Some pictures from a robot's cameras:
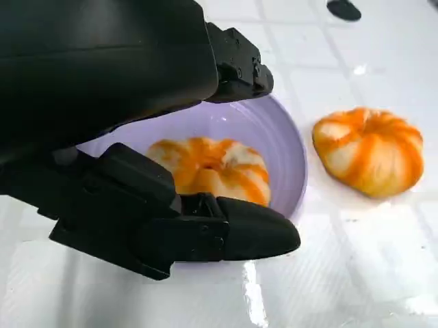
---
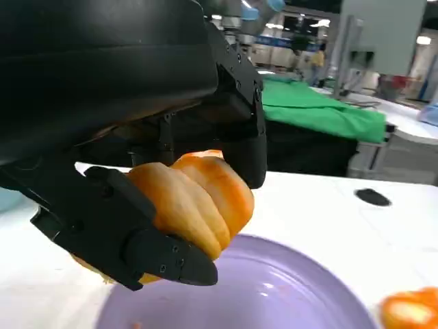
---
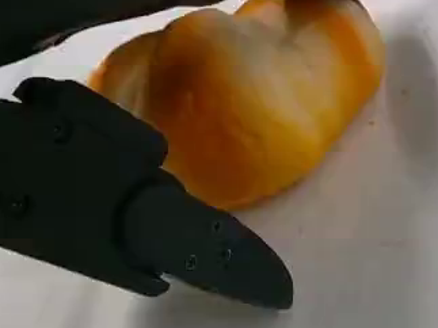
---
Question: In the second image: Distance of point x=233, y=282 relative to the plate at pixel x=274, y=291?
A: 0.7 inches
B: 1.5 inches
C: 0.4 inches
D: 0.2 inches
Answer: B: 1.5 inches

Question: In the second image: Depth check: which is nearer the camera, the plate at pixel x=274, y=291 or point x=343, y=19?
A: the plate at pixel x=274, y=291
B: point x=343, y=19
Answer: A: the plate at pixel x=274, y=291

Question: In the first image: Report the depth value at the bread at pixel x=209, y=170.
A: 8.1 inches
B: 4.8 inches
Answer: A: 8.1 inches

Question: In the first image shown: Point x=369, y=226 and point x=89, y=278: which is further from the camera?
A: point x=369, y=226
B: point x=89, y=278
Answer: A: point x=369, y=226

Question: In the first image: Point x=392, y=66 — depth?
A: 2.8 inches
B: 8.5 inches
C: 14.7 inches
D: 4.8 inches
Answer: C: 14.7 inches

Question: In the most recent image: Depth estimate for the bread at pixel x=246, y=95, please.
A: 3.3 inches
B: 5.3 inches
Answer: B: 5.3 inches

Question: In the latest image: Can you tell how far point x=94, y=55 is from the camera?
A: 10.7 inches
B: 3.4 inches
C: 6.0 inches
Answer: A: 10.7 inches

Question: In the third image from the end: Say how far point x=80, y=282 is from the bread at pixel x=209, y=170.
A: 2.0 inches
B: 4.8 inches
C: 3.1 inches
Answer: B: 4.8 inches

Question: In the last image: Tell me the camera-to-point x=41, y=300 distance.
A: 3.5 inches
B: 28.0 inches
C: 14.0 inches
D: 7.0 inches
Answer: D: 7.0 inches

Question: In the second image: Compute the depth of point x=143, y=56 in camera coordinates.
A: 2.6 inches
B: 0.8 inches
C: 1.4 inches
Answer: A: 2.6 inches

